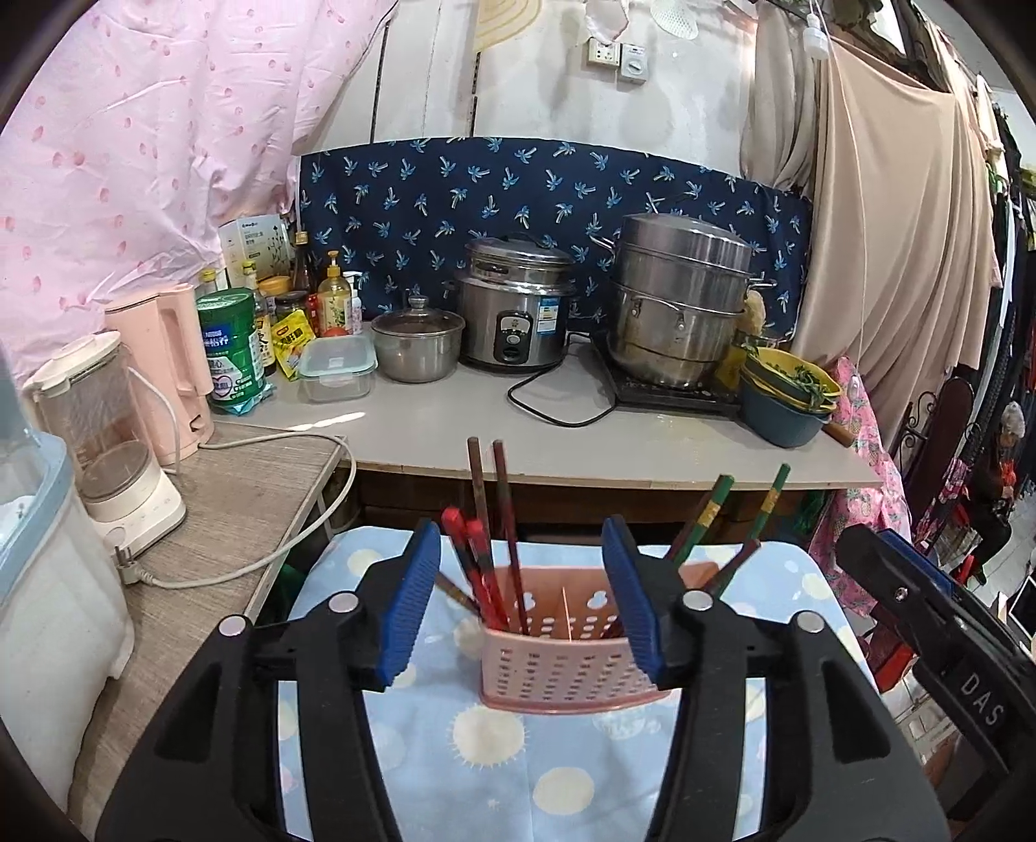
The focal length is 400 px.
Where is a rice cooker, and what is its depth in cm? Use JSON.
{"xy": [516, 291], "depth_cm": 72.9}
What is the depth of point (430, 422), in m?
0.64
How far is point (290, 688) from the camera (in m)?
0.27
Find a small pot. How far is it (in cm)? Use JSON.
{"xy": [419, 340], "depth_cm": 71.0}
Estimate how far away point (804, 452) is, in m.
0.67
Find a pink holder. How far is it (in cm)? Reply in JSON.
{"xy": [563, 668], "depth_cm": 24.2}
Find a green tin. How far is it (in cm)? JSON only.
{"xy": [228, 311], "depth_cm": 50.1}
